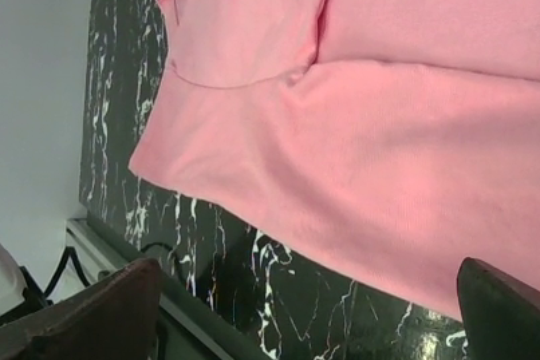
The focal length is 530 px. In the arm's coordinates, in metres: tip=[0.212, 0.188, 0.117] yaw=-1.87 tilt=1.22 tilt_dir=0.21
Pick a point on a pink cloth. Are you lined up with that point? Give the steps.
Pink cloth: at (512, 97)
Spot straight below the gripper: (514, 262)
Gap right in the image ≈ 0.007 m
Gap up in the image ≈ 0.066 m
Image right, in the arm's axes = (cos(yaw), sin(yaw)) = (cos(-1.87), sin(-1.87)) = (-0.295, -0.956)
Image up, in the arm's axes = (-sin(yaw), cos(yaw)) = (0.956, -0.295)
Move = gap right × image right + gap up × image up = 0.007 × (-0.295, -0.956) + 0.066 × (0.956, -0.295) = (0.061, -0.026) m
Target = tip + move = (0.212, 0.188) + (0.061, -0.026) = (0.273, 0.162) m
Length of the move = √(0.061² + (-0.026)²) = 0.066 m
Lined up (within 0.02 m)? 0.066 ≥ 0.02, so no
